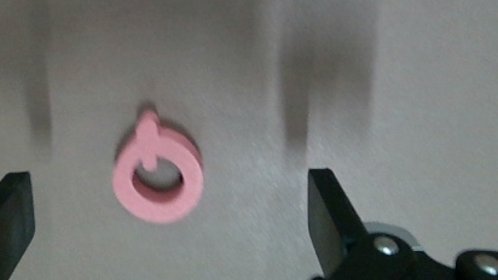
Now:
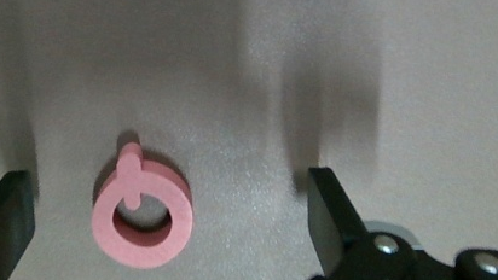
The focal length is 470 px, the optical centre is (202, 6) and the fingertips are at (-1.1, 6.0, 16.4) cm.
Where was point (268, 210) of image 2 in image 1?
[271, 177]
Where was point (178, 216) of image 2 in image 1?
[190, 179]
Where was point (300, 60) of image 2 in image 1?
[305, 43]
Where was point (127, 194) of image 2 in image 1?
[145, 157]
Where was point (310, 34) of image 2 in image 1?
[314, 19]
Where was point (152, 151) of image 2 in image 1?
[168, 119]
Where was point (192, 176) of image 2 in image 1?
[203, 143]
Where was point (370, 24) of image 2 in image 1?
[370, 11]
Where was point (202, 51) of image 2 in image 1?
[216, 32]
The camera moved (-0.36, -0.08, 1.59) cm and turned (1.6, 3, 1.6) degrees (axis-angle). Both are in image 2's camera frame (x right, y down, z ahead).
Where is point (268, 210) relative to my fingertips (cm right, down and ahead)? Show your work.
In image 1: (271, 177)
Lens distortion: small
Without the rotation = (271, 177) rotated by (-1.6, -3, -1.6) degrees = (252, 189)
Disparity in y = 189 - 210 = -21 px
Pixels from centre = 189 - 6 = 183 px
Depth = (focal length * move down - pixels from centre * move ahead) / disparity = (470 * (-0.08) - 183 * 1.59) / (-21) = (-37.6 - 290.97) / (-21) = -328.57 / (-21) = 15.6 cm
Right of the camera = (x - centre x) * depth / focal length = (268 - 202) * 15.6 / 470 = 2.2 cm
Down from the camera = (y - centre y) * depth / focal length = (210 - 6) * 15.6 / 470 = 6.8 cm
Offset = (right, down, depth) - fingertips = (2.2, 6.8, 15.6) - (-1.1, 6.0, 16.4) = (3.3, 0.8, -0.8) cm
Between the fingers? maybe
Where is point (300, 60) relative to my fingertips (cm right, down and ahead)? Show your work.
In image 1: (305, 43)
Lens distortion: small
Without the rotation = (305, 43) rotated by (-1.6, -3, -1.6) degrees = (281, 53)
Disparity in x = 281 - 300 = -19 px
Pixels from centre = 281 - 202 = 79 px
Depth = (focal length * move right - pixels from centre * move ahead) / disparity = (470 * (-0.36) - 79 * 1.59) / (-19) = (-169.2 - 125.61) / (-19) = -294.81 / (-19) = 15.5 cm
Right of the camera = (x - centre x) * depth / focal length = (300 - 202) * 15.5 / 470 = 3.2 cm
Down from the camera = (y - centre y) * depth / focal length = (60 - 6) * 15.5 / 470 = 1.8 cm
Offset = (right, down, depth) - fingertips = (3.2, 1.8, 15.5) - (-1.1, 6.0, 16.4) = (4.3, -4.2, -0.9) cm
Between the fingers? no
